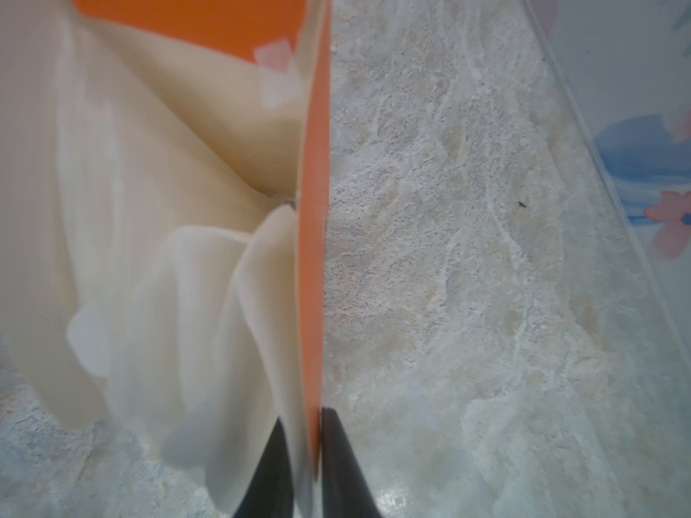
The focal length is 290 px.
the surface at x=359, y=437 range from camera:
16 centimetres
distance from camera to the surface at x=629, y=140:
25 centimetres
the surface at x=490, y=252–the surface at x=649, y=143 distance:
15 centimetres
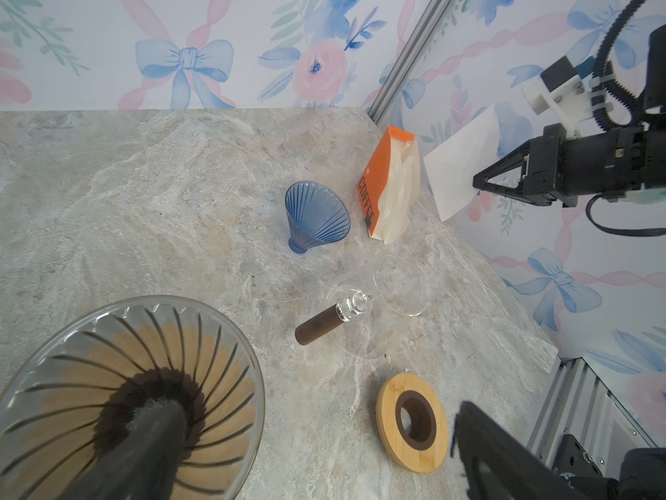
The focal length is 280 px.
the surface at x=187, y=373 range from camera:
18 centimetres
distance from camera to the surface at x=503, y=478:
7 centimetres
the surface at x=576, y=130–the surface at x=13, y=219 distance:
60 centimetres
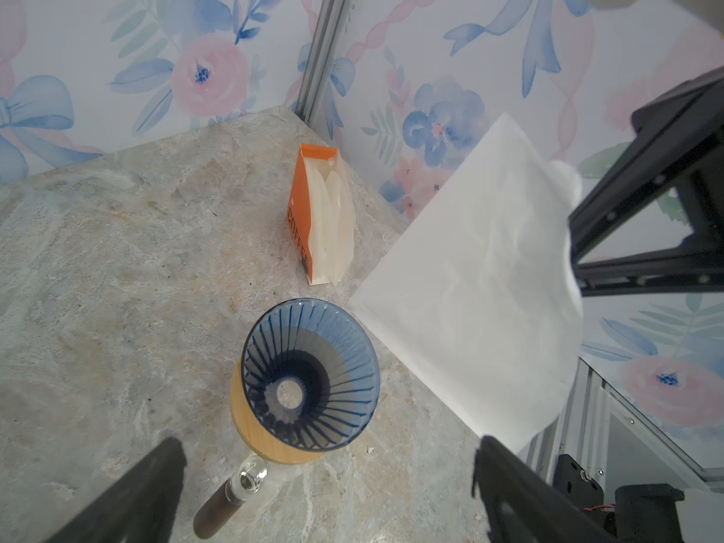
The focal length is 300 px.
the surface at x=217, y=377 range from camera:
33 centimetres
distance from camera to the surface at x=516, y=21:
46 centimetres
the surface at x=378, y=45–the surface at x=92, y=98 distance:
46 centimetres
